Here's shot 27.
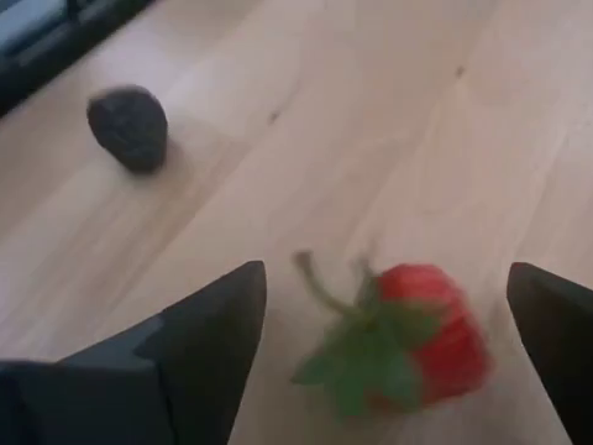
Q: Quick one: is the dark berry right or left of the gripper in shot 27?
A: left
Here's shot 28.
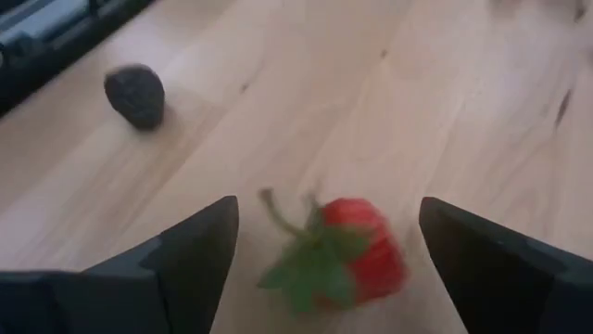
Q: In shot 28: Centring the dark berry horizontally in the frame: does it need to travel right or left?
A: right
